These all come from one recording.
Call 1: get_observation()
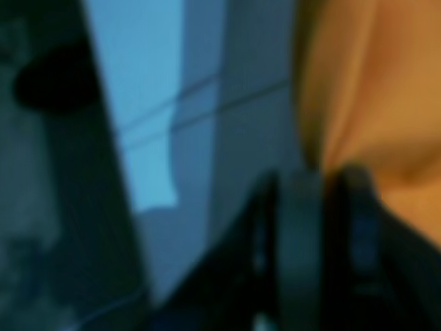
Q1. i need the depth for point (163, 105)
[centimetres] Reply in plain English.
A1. I'd estimate 24.2 centimetres.

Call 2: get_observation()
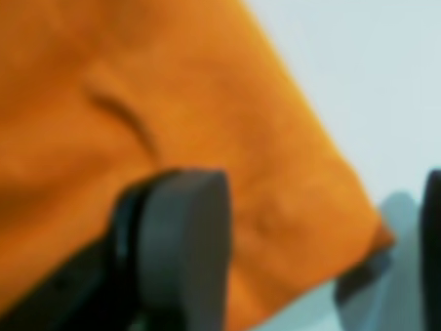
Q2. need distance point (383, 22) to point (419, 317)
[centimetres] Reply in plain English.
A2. roughly 7.2 centimetres

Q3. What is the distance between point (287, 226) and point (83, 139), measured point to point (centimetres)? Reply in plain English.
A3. 5.6 centimetres or so.

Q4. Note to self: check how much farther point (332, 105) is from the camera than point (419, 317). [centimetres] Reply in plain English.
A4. Around 2.1 centimetres, I think.

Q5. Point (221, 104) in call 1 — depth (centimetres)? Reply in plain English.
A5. Maybe 23.3 centimetres.

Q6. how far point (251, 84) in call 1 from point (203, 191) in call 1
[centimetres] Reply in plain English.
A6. Somewhere around 5.0 centimetres.

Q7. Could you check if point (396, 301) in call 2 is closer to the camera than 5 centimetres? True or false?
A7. False

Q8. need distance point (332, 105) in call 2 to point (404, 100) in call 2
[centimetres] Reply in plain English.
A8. Around 1.7 centimetres, point to point.

